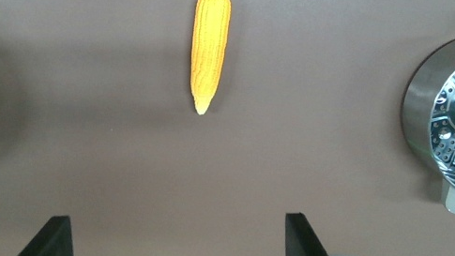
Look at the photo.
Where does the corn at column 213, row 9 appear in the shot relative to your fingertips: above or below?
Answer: Above.
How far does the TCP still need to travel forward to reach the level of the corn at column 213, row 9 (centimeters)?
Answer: 37 cm.
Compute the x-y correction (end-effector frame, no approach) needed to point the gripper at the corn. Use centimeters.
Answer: 3 cm right / 13 cm up.
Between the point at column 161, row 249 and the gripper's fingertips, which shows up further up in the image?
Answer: The gripper's fingertips.
